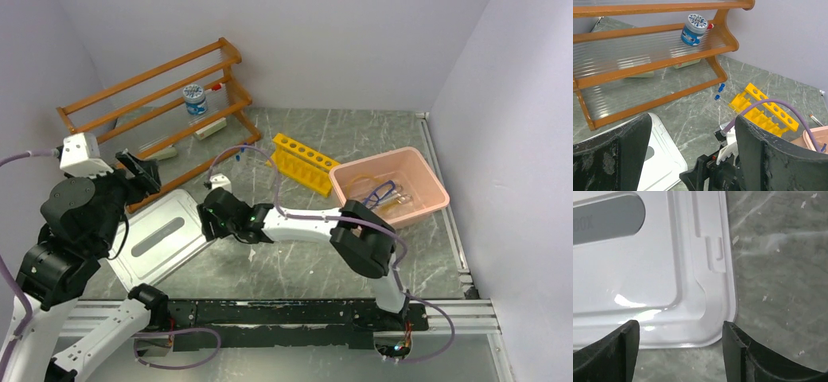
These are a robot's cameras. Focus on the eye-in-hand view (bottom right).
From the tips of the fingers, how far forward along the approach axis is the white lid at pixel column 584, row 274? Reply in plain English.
The remaining forward travel before the fingers are even with the white lid at pixel column 584, row 274 is 7.2 centimeters.
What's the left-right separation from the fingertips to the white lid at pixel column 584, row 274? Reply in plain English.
In the left-right direction, the white lid at pixel column 584, row 274 is displaced from the claw by 8.5 centimeters to the left.
